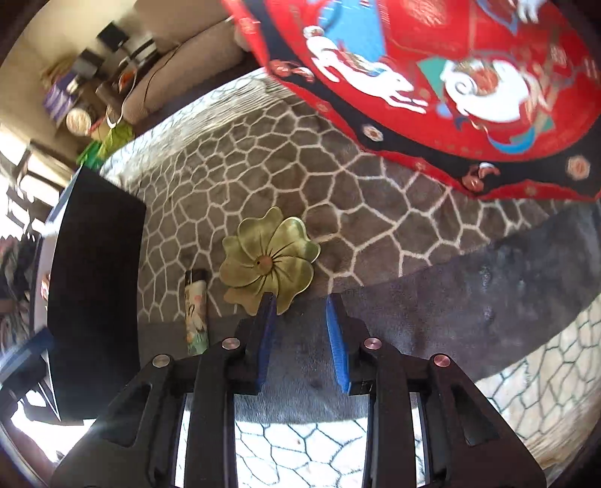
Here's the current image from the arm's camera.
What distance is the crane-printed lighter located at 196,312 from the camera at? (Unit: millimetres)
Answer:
About 193 millimetres from the camera.
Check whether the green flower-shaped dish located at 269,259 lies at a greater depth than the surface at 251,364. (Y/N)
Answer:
Y
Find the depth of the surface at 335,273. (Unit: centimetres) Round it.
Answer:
Estimated at 18 centimetres.
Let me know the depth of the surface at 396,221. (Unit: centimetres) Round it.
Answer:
17 centimetres, roughly.
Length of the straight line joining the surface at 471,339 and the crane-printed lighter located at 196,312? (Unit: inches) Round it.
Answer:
Somewhere around 9 inches.
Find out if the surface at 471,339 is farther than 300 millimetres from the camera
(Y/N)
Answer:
N
